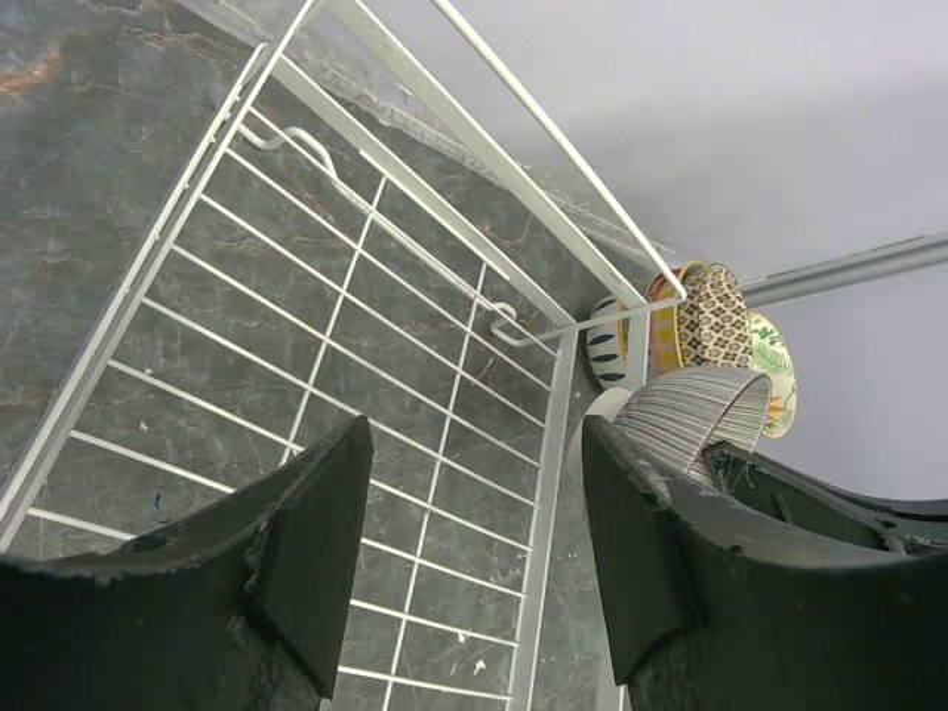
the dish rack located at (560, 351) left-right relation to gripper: Right
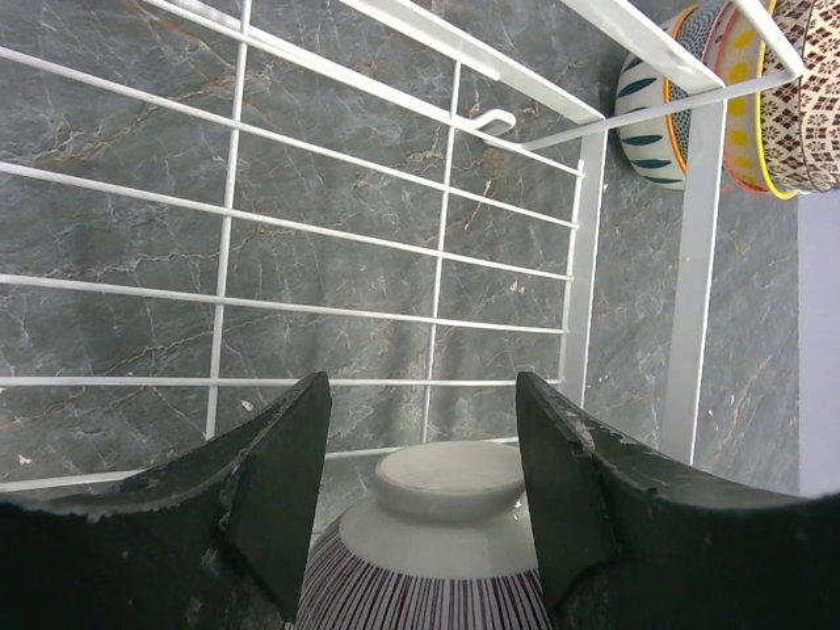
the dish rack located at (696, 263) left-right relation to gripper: Right
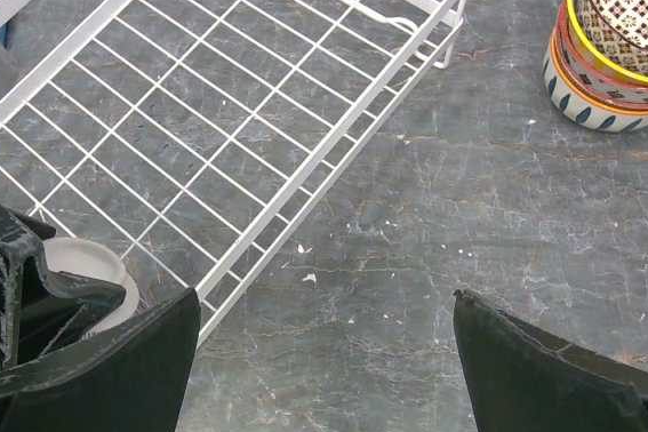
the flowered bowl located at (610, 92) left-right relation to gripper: Right
